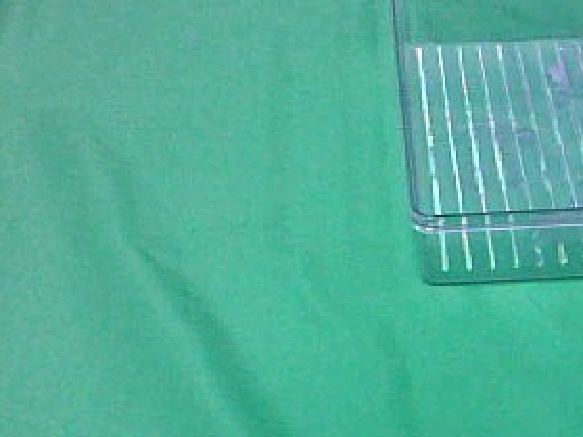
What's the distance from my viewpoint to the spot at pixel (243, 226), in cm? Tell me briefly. Its depth is about 49.1cm.
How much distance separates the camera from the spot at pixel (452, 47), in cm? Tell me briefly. It's about 57.1cm away.
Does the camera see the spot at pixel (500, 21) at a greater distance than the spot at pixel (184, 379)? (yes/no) yes
